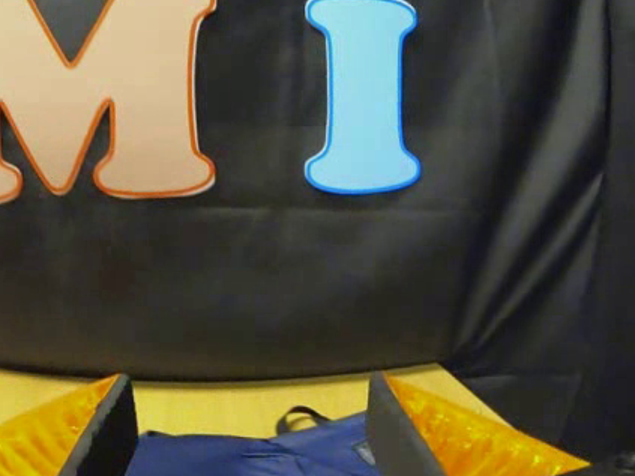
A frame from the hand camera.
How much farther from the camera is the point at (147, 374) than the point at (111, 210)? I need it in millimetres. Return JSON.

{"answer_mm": 97}

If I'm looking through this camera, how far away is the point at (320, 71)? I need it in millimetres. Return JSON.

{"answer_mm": 600}

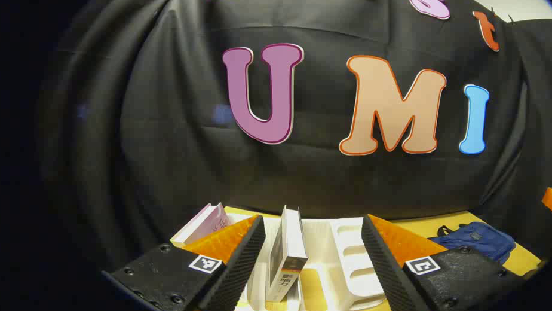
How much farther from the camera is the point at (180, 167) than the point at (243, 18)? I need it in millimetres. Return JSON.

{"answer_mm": 138}

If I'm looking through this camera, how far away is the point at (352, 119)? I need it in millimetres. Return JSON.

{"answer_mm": 501}

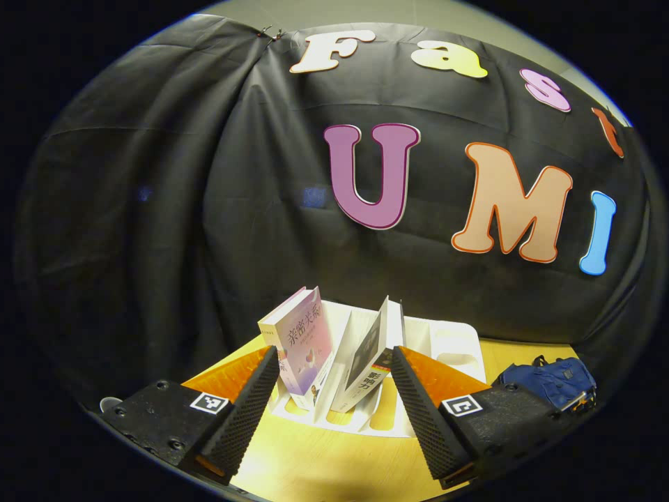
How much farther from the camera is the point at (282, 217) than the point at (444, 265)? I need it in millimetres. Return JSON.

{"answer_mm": 111}

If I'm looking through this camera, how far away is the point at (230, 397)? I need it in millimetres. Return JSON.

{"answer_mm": 69}

